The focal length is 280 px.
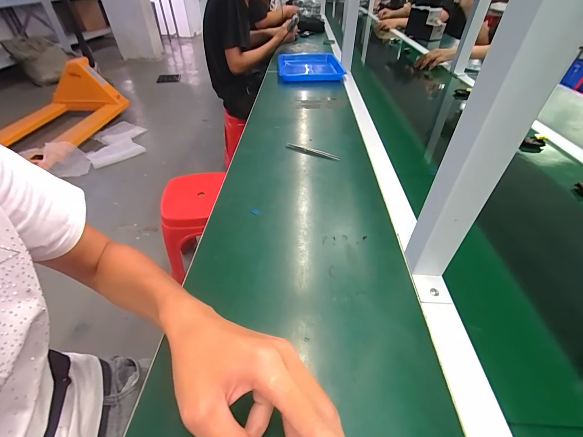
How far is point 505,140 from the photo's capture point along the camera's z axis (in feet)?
0.78

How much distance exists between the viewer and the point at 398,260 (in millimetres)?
389

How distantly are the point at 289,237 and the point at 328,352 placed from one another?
174mm

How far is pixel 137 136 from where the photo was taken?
6.849ft

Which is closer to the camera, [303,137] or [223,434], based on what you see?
[223,434]

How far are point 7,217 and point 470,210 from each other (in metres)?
0.44

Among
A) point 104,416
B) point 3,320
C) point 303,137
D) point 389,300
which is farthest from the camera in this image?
point 303,137

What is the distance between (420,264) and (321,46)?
1437 mm

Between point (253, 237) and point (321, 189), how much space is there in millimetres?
172

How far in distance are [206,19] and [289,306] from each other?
1.43m

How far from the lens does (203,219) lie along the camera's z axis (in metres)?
0.89

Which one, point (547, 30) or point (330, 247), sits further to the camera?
point (330, 247)

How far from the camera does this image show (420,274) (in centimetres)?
36.4

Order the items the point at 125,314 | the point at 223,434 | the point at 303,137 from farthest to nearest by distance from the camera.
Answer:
1. the point at 125,314
2. the point at 303,137
3. the point at 223,434

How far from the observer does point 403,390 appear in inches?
10.56

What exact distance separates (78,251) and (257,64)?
135.0 centimetres

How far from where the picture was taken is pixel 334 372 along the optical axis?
279 mm

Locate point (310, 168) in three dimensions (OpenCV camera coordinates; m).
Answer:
(0.038, -0.104, 0.565)

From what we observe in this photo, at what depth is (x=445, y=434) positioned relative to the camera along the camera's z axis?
0.803 ft

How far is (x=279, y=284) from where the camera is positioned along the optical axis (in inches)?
14.28

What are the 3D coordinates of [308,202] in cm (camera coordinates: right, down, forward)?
(3.0, -2.8, 48.0)

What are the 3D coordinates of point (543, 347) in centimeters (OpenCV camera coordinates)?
(32.4, 16.6, 36.1)

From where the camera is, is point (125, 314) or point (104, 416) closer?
point (104, 416)
